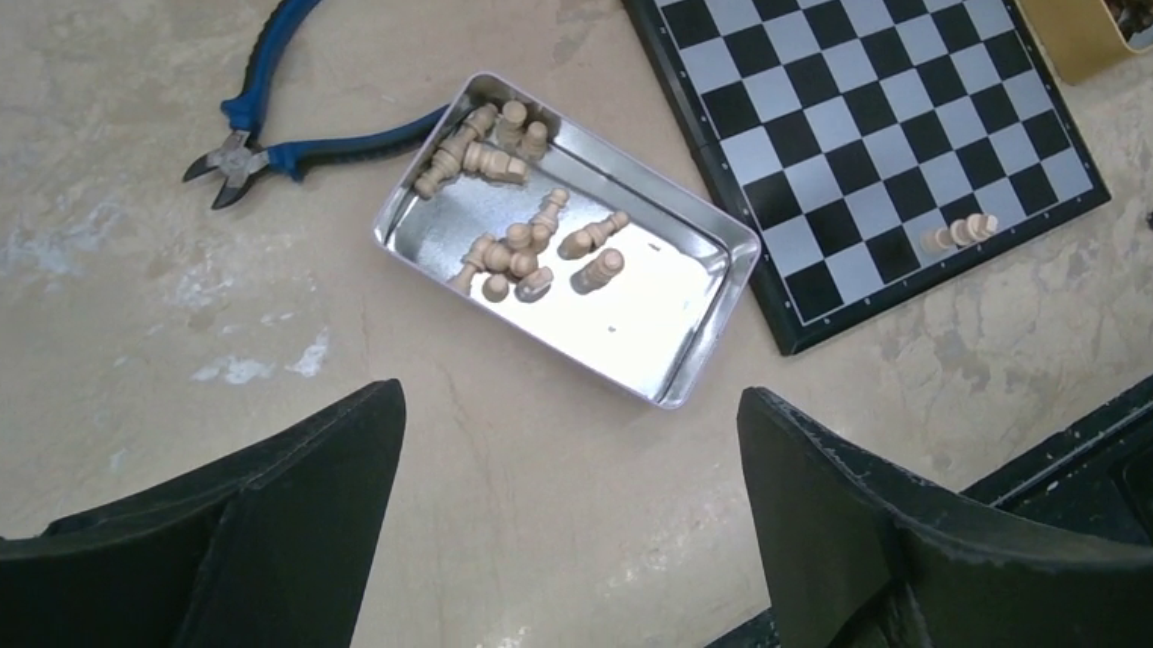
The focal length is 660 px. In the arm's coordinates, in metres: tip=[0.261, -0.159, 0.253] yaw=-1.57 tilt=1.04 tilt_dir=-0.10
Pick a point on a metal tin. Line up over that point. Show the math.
Metal tin: at (640, 329)
Going straight down, the gripper lands at: (515, 406)
Offset right in the picture ≈ 0.074 m
Offset up in the picture ≈ 0.048 m
Picture right, in the arm's axes = (cos(yaw), sin(yaw)) = (cos(-1.57), sin(-1.57)) = (0.001, -1.000)
Picture up, in the arm's axes = (-sin(yaw), cos(yaw)) = (1.000, 0.001)
Move = offset right · picture right + offset up · picture up = 0.074 · (0.001, -1.000) + 0.048 · (1.000, 0.001) = (0.048, -0.074) m
New position = tip + move = (0.261, -0.159) + (0.048, -0.074) = (0.309, -0.233) m
Length of the move = √(0.048² + (-0.074)²) = 0.088 m
Lined up to begin with (within 0.02 m)? 0.088 ≥ 0.02, so no
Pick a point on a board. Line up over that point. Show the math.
Board: at (855, 79)
Going straight down, the gripper lands at: (515, 406)
Offset right in the picture ≈ 0.220 m
Offset up in the picture ≈ 0.221 m
Picture right, in the arm's axes = (cos(yaw), sin(yaw)) = (cos(-1.57), sin(-1.57)) = (0.001, -1.000)
Picture up, in the arm's axes = (-sin(yaw), cos(yaw)) = (1.000, 0.001)
Move = offset right · picture right + offset up · picture up = 0.220 · (0.001, -1.000) + 0.221 · (1.000, 0.001) = (0.221, -0.220) m
New position = tip + move = (0.261, -0.159) + (0.221, -0.220) = (0.482, -0.379) m
Length of the move = √(0.221² + (-0.220)²) = 0.312 m
Lined up to begin with (within 0.02 m)? 0.312 ≥ 0.02, so no
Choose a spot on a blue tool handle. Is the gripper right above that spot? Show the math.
Blue tool handle: at (244, 109)
Going straight down, the gripper lands at: (515, 406)
Offset right in the picture ≈ -0.158 m
Offset up in the picture ≈ 0.159 m
Picture right, in the arm's axes = (cos(yaw), sin(yaw)) = (cos(-1.57), sin(-1.57)) = (0.001, -1.000)
Picture up, in the arm's axes = (-sin(yaw), cos(yaw)) = (1.000, 0.001)
Move = offset right · picture right + offset up · picture up = -0.158 · (0.001, -1.000) + 0.159 · (1.000, 0.001) = (0.159, 0.158) m
New position = tip + move = (0.261, -0.159) + (0.159, 0.158) = (0.420, -0.001) m
Length of the move = √(0.159² + 0.158²) = 0.224 m
Lined up (within 0.02 m)? 0.224 ≥ 0.02, so no
